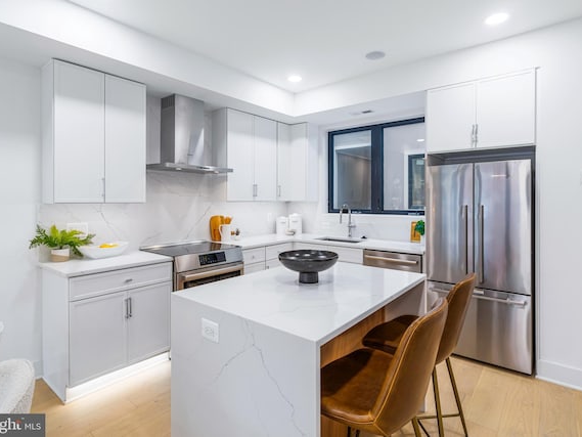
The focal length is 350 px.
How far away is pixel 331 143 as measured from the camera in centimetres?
486

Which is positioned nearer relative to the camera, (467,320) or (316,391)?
(316,391)

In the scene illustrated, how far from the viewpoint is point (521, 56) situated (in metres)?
2.75

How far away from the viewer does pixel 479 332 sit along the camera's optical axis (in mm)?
2901

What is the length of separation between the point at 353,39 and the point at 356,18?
1.03 feet

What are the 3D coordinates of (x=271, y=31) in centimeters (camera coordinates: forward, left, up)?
(279, 15, 150)

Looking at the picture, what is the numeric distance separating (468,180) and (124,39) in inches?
117

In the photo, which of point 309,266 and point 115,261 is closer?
point 309,266

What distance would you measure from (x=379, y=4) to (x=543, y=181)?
1866 millimetres

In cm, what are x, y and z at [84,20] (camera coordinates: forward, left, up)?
(246, 144, 138)

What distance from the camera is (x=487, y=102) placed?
9.42 feet

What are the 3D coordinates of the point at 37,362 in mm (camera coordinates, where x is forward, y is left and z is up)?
(2834, 2022, -1153)

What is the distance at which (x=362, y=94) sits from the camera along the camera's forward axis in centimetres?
366

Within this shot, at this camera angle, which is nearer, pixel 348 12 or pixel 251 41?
pixel 348 12

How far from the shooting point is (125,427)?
7.17 feet

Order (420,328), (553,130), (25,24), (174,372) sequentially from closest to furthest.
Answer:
(420,328), (174,372), (25,24), (553,130)

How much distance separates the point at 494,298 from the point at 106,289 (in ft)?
10.0

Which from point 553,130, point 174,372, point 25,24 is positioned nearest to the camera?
point 174,372

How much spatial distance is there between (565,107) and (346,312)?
2505 mm

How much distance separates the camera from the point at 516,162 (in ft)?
8.73

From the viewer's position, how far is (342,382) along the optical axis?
4.77 feet

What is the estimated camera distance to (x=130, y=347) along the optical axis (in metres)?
2.78

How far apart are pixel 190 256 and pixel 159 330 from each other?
66 centimetres
